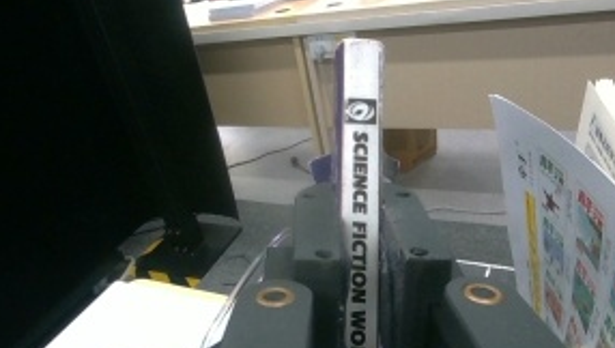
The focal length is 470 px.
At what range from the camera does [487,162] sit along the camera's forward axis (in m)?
1.96

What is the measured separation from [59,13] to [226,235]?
889 mm

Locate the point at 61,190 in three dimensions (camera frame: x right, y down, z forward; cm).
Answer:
(-74.7, 5.0, 141.6)

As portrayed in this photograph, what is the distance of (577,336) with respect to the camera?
21.2 cm

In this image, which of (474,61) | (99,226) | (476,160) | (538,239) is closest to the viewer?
(538,239)

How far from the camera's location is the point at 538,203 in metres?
0.24

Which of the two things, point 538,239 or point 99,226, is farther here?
point 99,226

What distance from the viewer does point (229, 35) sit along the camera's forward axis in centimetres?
167.2

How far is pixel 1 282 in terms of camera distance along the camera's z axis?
127.0 cm

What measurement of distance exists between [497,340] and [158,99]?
151.0 cm

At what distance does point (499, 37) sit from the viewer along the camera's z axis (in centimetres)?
133.3

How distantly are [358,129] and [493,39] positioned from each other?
4.620 feet

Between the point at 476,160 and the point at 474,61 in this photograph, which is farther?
the point at 476,160

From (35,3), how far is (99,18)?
0.16m

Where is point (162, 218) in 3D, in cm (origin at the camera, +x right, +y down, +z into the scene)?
(-52.8, 16.1, 169.9)

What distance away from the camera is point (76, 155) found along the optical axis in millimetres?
1447

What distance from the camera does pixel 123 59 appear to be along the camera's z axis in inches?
55.05

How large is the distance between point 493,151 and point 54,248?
1718mm

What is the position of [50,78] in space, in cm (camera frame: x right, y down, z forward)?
(-73.5, -27.3, 134.3)

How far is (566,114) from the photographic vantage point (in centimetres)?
137.6

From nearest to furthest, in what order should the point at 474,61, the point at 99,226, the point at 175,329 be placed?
the point at 175,329 → the point at 474,61 → the point at 99,226

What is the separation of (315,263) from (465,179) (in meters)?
1.90

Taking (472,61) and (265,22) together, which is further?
(265,22)
